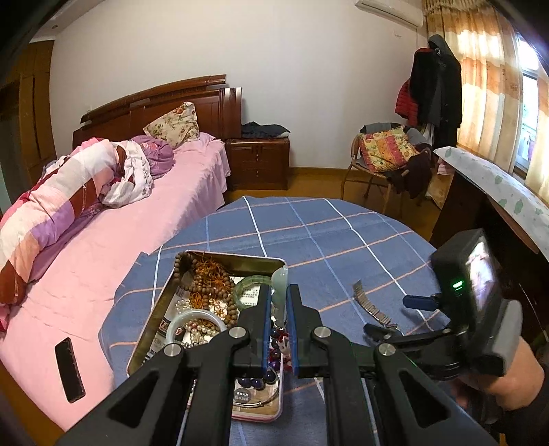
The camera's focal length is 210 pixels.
For this image, determine the depth of the pink bed at (144, 220). Give it in m.
Answer: Approximately 0.689 metres.
Tell me how far into the scene the cushion at (386, 147) sits, measured from the camera. Give it in m.
Answer: Approximately 1.289 metres.
If I'm looking through this camera, how far away is the pale green jade pendant at (280, 277) in m?
Answer: Approximately 0.135 metres.
What's the depth to the point at (211, 230) in m?
Answer: Approximately 0.386 metres.
From the camera's viewpoint, is the pink tin at (235, 259) closer in than the point at (116, 278)? Answer yes or no.
Answer: Yes.
which is nearer, the point at (309, 254) or the point at (271, 391)
Answer: The point at (271, 391).
